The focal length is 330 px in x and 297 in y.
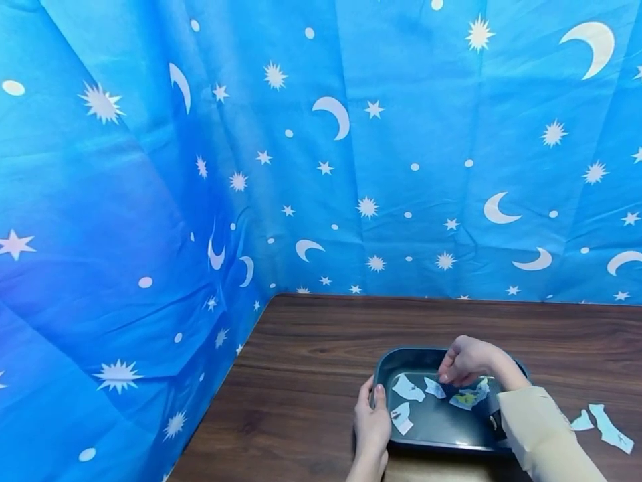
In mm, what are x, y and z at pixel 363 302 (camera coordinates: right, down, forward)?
(102, 162, 771)

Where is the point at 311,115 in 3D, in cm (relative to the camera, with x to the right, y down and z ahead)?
(-1.3, -22.8, 55.1)

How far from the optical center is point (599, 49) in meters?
0.37

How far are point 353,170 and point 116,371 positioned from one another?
0.45 metres

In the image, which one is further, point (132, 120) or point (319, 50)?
point (319, 50)

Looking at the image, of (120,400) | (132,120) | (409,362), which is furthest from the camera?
(409,362)

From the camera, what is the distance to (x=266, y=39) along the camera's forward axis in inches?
19.73

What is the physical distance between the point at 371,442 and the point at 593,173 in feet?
1.80

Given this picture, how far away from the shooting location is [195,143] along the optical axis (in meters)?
0.52

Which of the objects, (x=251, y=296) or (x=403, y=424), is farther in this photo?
(x=251, y=296)

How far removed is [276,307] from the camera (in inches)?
32.67

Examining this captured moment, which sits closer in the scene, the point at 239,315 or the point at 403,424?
the point at 403,424

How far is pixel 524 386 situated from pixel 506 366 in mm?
30

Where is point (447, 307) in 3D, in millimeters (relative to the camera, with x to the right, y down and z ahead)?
(280, 164, 696)

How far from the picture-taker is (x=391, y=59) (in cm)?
44.7

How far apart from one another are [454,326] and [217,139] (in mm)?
582

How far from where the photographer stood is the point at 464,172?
520mm

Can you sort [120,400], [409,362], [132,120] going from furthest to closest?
[409,362] > [120,400] > [132,120]

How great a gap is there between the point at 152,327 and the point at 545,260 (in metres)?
0.64

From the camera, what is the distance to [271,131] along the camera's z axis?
598mm

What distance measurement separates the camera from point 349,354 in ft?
2.12

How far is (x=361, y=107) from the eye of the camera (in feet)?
1.67

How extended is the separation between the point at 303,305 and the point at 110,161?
52.7cm
